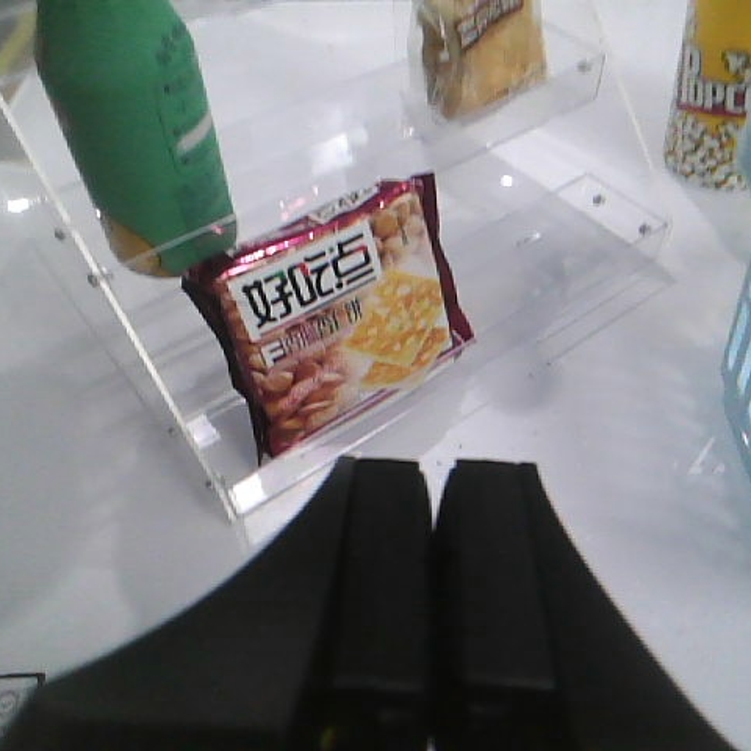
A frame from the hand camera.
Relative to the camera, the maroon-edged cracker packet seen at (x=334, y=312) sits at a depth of 39.4 centimeters.
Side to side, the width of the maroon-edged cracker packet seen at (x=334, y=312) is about 13.5 centimeters.
